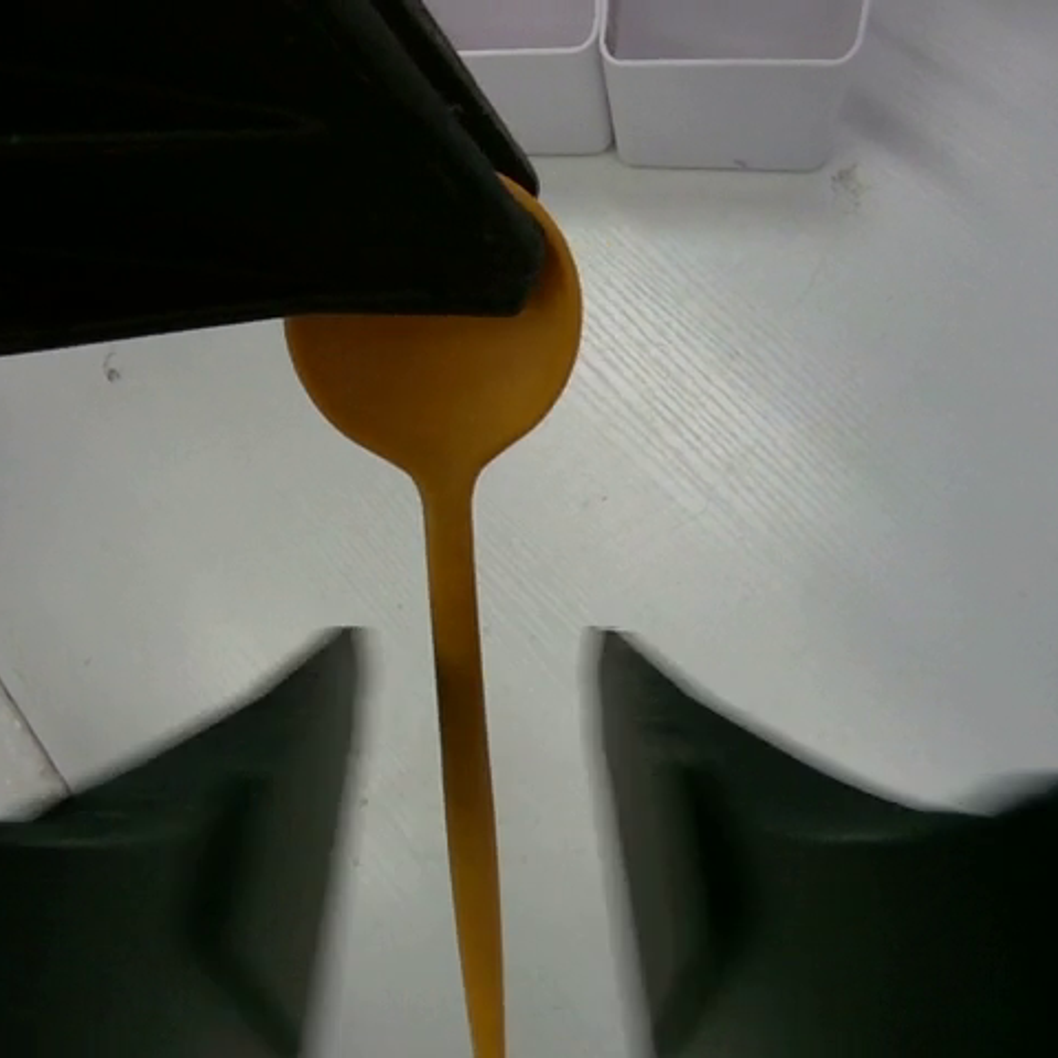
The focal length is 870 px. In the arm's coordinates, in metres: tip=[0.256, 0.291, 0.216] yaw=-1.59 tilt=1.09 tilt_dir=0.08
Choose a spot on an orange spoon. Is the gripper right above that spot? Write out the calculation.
Orange spoon: pixel (435, 395)
Going straight down, the gripper lands at: (475, 646)
Offset right in the image ≈ 0.003 m
Offset up in the image ≈ 0.030 m
Image right, in the arm's axes = (cos(yaw), sin(yaw)) = (cos(-1.59), sin(-1.59)) = (-0.019, -1.000)
Image up, in the arm's axes = (-sin(yaw), cos(yaw)) = (1.000, -0.019)
Move = offset right × image right + offset up × image up = 0.003 × (-0.019, -1.000) + 0.030 × (1.000, -0.019) = (0.030, -0.004) m
Goal = tip + move = (0.256, 0.291) + (0.030, -0.004) = (0.286, 0.287) m
Length of the move = √(0.030² + (-0.004)²) = 0.030 m
Lined up (within 0.02 m)? 0.030 ≥ 0.02, so no
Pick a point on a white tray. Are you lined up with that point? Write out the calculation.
White tray: pixel (719, 82)
Going straight down, the gripper lands at: (475, 646)
Offset right in the image ≈ 0.063 m
Offset up in the image ≈ 0.223 m
Image right, in the arm's axes = (cos(yaw), sin(yaw)) = (cos(-1.59), sin(-1.59)) = (-0.019, -1.000)
Image up, in the arm's axes = (-sin(yaw), cos(yaw)) = (1.000, -0.019)
Move = offset right × image right + offset up × image up = 0.063 × (-0.019, -1.000) + 0.223 × (1.000, -0.019) = (0.222, -0.067) m
Goal = tip + move = (0.256, 0.291) + (0.222, -0.067) = (0.478, 0.224) m
Length of the move = √(0.222² + (-0.067)²) = 0.232 m
Lined up (within 0.02 m)? 0.232 ≥ 0.02, so no
